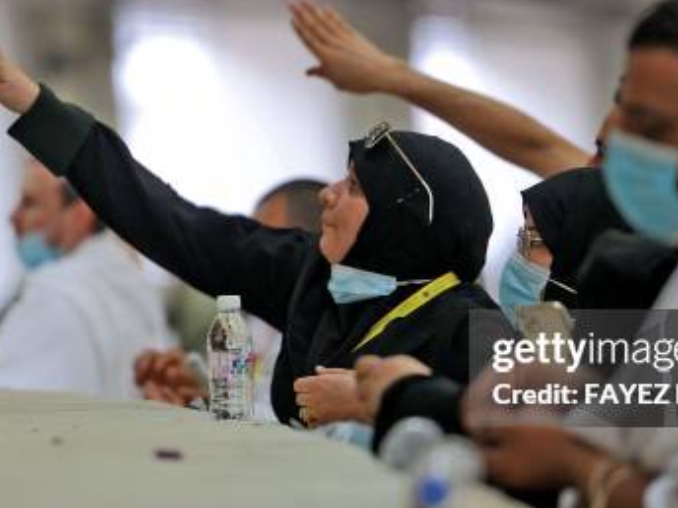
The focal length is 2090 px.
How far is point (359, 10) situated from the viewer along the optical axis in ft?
61.9

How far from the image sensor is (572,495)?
8.70ft

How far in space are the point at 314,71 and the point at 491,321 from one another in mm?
1236

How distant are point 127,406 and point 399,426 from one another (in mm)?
1761

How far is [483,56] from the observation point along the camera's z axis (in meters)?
20.1

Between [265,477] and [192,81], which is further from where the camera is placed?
[192,81]

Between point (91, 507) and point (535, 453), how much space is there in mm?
535

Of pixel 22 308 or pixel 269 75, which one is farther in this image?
pixel 269 75

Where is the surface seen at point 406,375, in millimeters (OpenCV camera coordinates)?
(91, 162, 2800)

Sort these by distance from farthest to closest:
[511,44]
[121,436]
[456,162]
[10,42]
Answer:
[511,44] → [10,42] → [456,162] → [121,436]

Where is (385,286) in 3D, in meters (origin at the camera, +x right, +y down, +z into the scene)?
(0.09, 0.06, 4.11)

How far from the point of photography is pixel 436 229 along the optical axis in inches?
163

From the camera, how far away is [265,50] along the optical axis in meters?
17.9

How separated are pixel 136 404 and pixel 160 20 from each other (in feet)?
42.2

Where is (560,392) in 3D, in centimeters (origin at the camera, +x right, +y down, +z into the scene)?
(29, 18, 272)

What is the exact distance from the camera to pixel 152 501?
245 centimetres

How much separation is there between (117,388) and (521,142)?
2736 mm

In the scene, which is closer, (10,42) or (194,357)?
(194,357)

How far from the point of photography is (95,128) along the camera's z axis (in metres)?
4.44

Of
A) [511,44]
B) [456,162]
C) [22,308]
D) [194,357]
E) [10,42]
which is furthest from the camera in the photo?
[511,44]

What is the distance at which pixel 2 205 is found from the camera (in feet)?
50.8

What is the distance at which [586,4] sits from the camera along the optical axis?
20.9m

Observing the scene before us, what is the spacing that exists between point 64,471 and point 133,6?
14.2m
